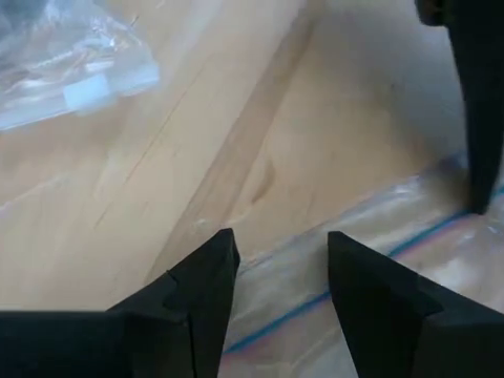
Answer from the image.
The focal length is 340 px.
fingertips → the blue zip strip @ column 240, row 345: 3.1 centimetres
